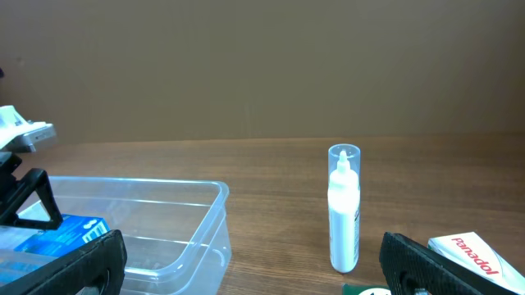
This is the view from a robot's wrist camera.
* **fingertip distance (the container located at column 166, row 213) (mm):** 282
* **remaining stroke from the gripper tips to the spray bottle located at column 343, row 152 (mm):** 153
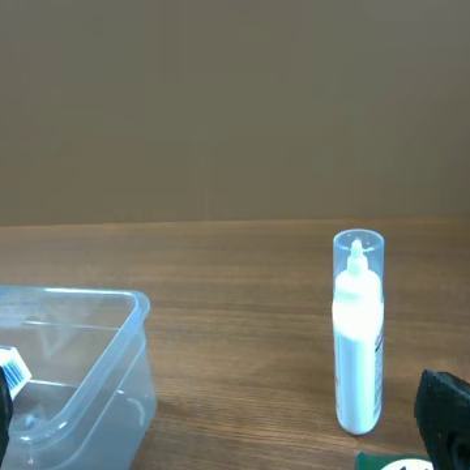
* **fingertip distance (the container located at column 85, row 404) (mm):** 157
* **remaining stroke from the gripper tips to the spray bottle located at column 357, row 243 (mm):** 153
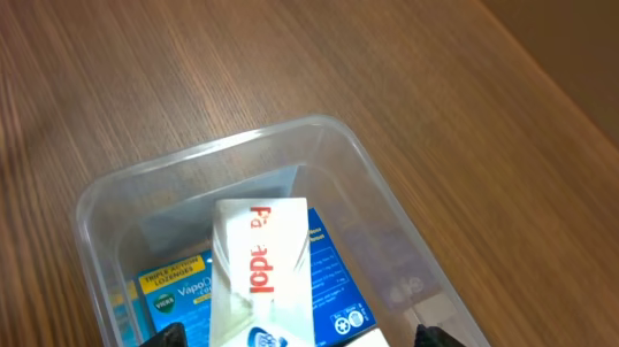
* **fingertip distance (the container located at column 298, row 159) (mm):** 131
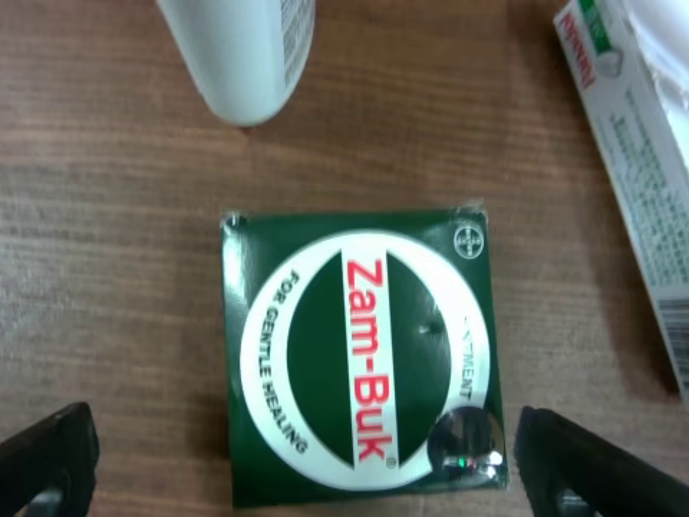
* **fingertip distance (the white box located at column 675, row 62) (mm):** 122
